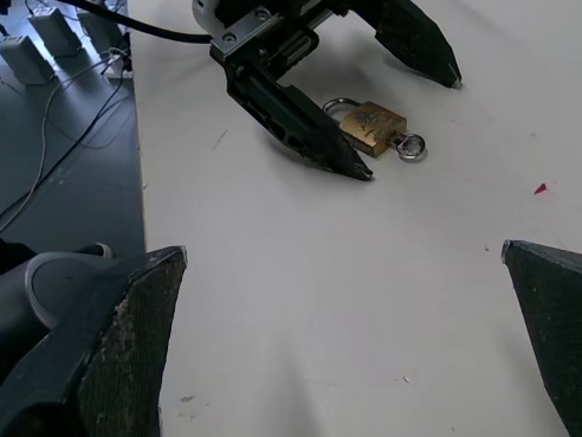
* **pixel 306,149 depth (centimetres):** 20
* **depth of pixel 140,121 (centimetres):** 26
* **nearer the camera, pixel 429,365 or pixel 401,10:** pixel 429,365
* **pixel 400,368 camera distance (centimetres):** 15
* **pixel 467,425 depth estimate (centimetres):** 13
